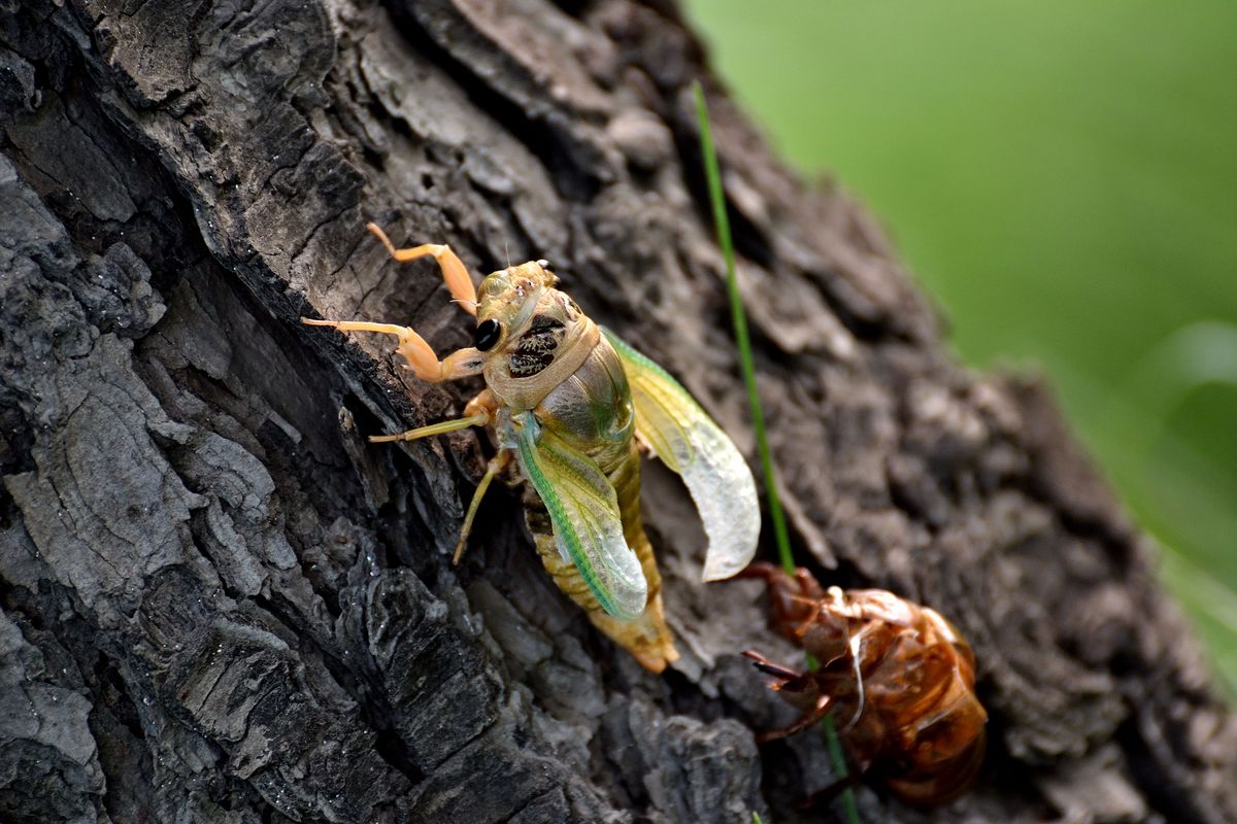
[request] distance camera the brown cicada shell
I need it in m. Tell me briefly.
[reply] 0.104 meters from the camera.
[request] how far between pixel (x=478, y=420) and the green grass blade seen at (x=743, y=335)
I need it in m. Tell me briefly.
[reply] About 0.023 meters, straight-line.
[request] What's the range from the camera to the green grass blade seen at (x=743, y=335) (m)? Tell me briefly.
[reply] Maybe 0.107 meters.
[request] Given 0.05 meters, is the newly emerged cicada seen at (x=580, y=442) nearer the camera than that?
[reply] no
[request] Say how far the brown cicada shell seen at (x=880, y=682) is from the newly emerged cicada seen at (x=580, y=442). I need it in m. Tell me briefly.
[reply] About 0.029 meters.
